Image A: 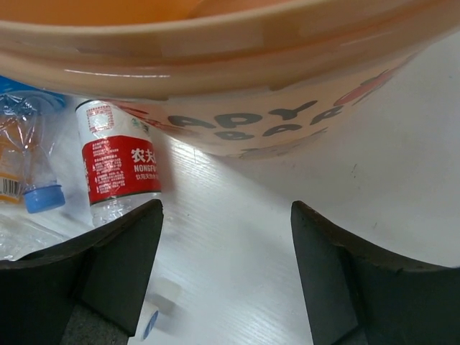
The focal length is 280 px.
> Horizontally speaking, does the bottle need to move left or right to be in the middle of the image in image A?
right
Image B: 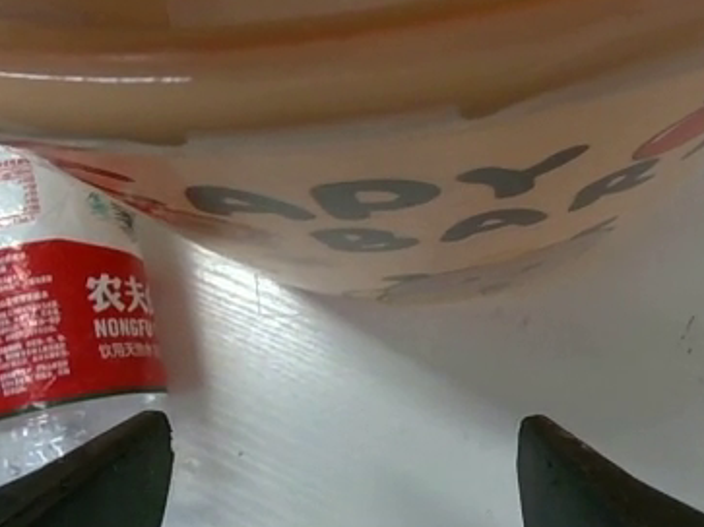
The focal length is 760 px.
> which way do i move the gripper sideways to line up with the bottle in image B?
left
